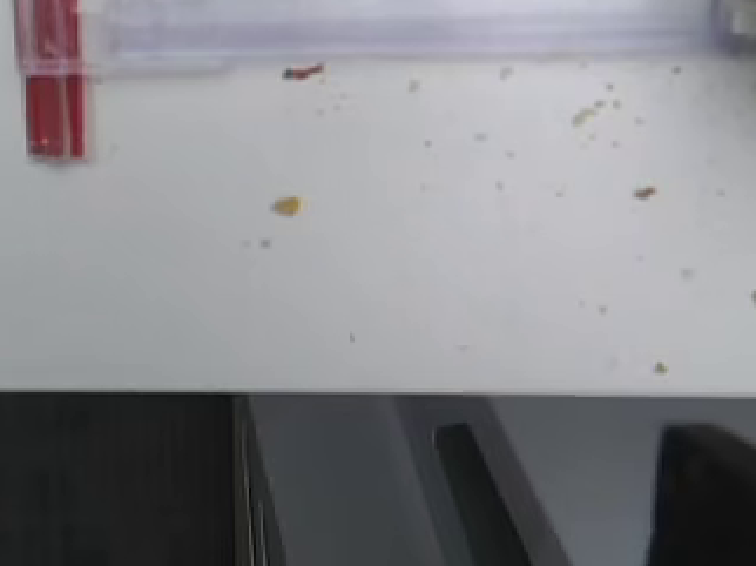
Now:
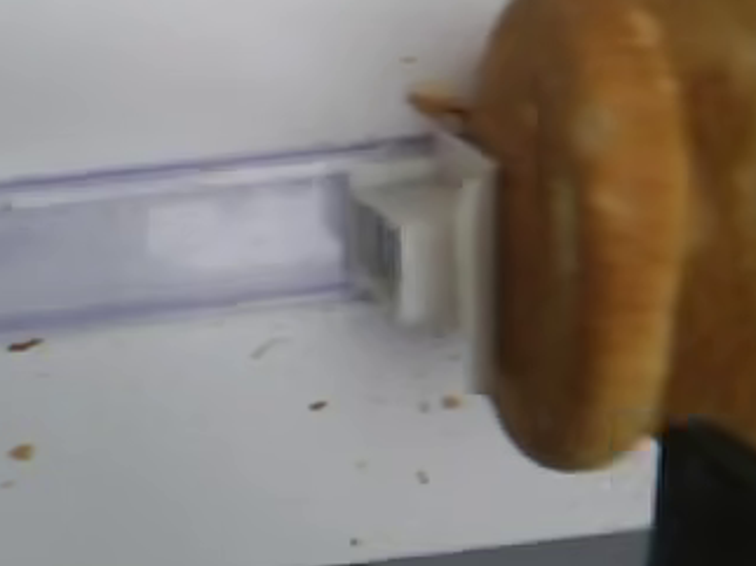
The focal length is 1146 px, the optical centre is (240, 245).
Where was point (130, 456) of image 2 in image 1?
[408, 224]
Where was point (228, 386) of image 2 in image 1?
[540, 149]
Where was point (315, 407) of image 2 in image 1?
[642, 195]
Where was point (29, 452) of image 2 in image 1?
[297, 207]
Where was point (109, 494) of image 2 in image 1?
[376, 267]
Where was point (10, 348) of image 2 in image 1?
[286, 75]
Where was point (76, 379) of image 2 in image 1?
[359, 119]
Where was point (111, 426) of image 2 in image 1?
[392, 183]
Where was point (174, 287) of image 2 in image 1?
[497, 14]
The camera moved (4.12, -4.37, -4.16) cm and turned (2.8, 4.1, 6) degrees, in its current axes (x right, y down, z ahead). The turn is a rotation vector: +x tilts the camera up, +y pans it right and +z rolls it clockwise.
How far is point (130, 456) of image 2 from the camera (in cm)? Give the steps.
Match in image 1: (408, 224)
Lens distortion: small
Without the rotation = (408, 224) rotated by (-2.8, -4.1, -6) degrees = (325, 267)
Shift in x = 325 − 130 = 195 px
Pixels from centre = 325 − 240 = 85 px
Depth = (focal length × move right − pixels from centre × move ahead) / shift = (1146 × 4.12 − 85 × (-4.16)) / 195 = (4721.52 − (-353.6)) / 195 = 5075.12 / 195 = 26.0 cm
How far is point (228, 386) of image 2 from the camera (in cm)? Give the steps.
Match in image 1: (540, 149)
Lens distortion: small
Without the rotation = (540, 149) rotated by (-2.8, -4.1, -6) degrees = (445, 180)
Shift in x = 445 − 228 = 217 px
Pixels from centre = 445 − 240 = 205 px
Depth = (focal length × move right − pixels from centre × move ahead) / shift = (1146 × 4.12 − 205 × (-4.16)) / 217 = (4721.52 − (-852.8)) / 217 = 5574.32 / 217 = 25.7 cm
